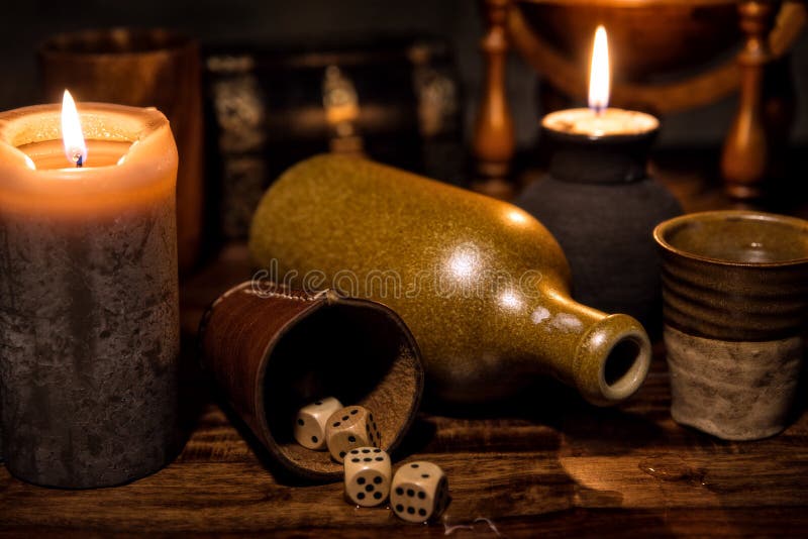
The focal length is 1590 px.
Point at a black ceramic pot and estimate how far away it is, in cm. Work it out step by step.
Pixel: (605, 219)
Endpoints: (579, 134), (649, 332)
Apparent size = sqrt((649 - 579)^2 + (332 - 134)^2) = 210 px
True size: about 10.1 cm
Distance from the camera = focal length * true size / apparent size = 1590 * 10.1 / 210 = 76.5 cm
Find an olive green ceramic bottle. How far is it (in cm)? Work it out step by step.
Pixel: (446, 280)
Endpoints: (271, 189), (643, 376)
Apparent size = sqrt((643 - 271)^2 + (376 - 189)^2) = 416 px
True size: about 18.8 cm
Distance from the camera = focal length * true size / apparent size = 1590 * 18.8 / 416 = 71.9 cm
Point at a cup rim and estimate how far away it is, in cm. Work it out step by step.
Pixel: (86, 34)
Endpoints: (37, 46), (193, 38)
Apparent size = sqrt((193 - 37)^2 + (46 - 38)^2) = 156 px
True size: about 8.9 cm
Distance from the camera = focal length * true size / apparent size = 1590 * 8.9 / 156 = 90.7 cm
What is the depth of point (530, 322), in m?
0.691
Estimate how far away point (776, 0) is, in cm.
86.3
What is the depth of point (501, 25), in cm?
93.5
